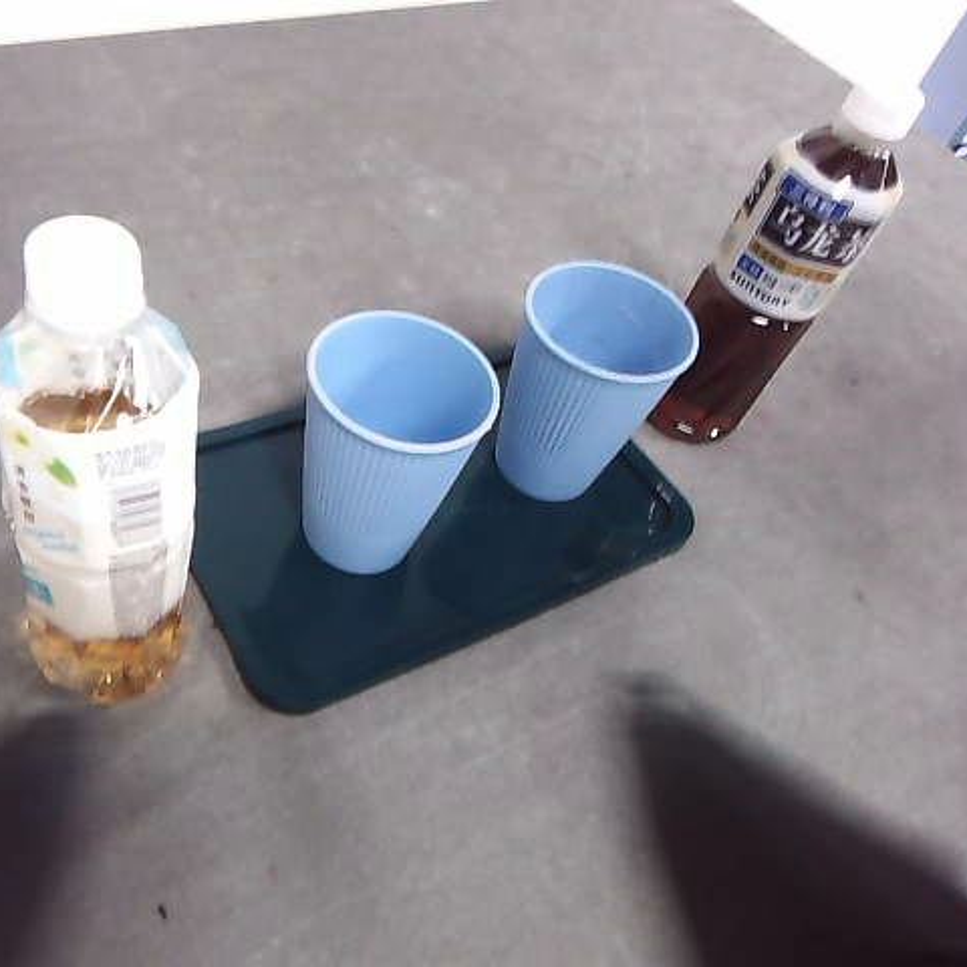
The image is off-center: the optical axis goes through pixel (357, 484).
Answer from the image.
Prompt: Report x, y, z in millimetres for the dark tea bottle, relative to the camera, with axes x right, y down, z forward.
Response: 210, -134, 411

